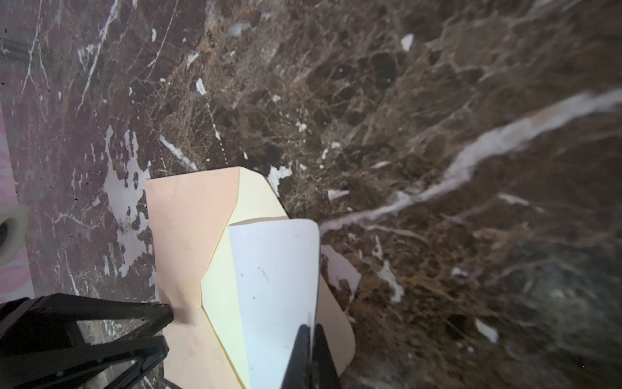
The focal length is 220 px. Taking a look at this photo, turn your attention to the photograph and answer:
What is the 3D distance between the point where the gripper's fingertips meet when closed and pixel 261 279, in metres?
0.039

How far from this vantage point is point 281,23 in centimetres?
10.6

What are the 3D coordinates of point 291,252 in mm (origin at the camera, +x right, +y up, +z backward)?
(-9, -28, -112)

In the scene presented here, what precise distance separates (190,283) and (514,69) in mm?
203

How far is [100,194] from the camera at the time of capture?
23.4 centimetres

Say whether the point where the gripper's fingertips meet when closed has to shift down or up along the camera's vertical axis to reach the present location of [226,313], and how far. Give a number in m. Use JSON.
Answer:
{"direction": "down", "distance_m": 0.022}

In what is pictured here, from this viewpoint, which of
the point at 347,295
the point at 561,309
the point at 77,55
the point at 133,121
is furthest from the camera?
the point at 77,55

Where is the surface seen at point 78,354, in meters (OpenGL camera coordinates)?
(-0.129, -0.083, -0.121)

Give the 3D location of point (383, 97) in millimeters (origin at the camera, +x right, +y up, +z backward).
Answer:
(29, 36, -86)

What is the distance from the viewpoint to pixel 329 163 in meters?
0.100

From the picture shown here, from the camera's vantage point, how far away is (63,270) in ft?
1.073

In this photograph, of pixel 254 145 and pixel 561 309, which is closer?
pixel 561 309

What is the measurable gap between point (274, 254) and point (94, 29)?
27.6cm

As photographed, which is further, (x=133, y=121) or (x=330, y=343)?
(x=133, y=121)

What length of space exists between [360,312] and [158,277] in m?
0.177

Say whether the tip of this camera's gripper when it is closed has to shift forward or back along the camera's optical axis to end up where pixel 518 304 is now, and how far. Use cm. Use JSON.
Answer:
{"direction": "back", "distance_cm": 2.4}

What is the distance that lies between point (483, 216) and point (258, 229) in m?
0.101

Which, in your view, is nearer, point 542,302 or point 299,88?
point 542,302

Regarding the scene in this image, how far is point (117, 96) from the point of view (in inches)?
7.78

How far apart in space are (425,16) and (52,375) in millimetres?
231

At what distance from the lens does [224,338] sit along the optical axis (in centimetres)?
14.6

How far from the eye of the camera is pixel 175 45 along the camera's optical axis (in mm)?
149

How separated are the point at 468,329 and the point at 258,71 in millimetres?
140

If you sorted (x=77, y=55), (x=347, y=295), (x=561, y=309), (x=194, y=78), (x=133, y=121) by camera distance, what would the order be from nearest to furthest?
1. (x=561, y=309)
2. (x=347, y=295)
3. (x=194, y=78)
4. (x=133, y=121)
5. (x=77, y=55)

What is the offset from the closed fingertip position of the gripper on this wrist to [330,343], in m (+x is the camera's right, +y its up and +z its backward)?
(0.012, -0.018, -0.012)

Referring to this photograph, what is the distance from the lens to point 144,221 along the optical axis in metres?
0.190

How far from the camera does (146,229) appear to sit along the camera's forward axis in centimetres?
19.0
